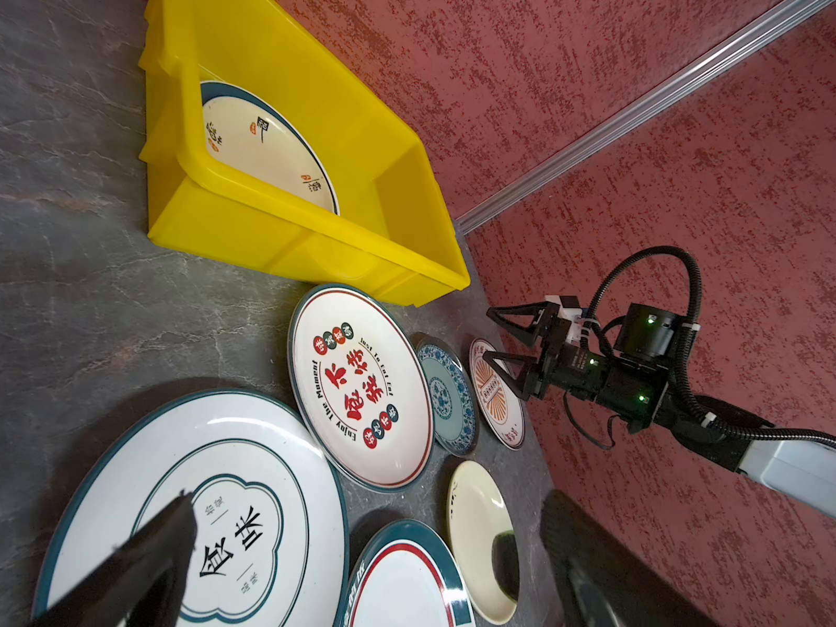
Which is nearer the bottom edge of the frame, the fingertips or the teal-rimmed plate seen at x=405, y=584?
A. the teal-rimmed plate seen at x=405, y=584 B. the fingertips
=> A. the teal-rimmed plate seen at x=405, y=584
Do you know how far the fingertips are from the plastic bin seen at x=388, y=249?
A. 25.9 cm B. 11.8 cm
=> A. 25.9 cm
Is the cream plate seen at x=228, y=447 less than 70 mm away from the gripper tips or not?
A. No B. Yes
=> A. No
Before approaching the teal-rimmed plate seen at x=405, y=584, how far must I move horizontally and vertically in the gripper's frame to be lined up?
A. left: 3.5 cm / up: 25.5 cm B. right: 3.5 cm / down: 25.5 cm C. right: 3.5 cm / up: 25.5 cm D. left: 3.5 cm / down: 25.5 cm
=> B. right: 3.5 cm / down: 25.5 cm
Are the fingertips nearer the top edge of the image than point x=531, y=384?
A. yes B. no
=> B. no
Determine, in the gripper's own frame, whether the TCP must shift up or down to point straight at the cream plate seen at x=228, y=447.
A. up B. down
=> B. down
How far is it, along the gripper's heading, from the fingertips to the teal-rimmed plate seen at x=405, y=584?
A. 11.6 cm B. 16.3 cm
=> A. 11.6 cm
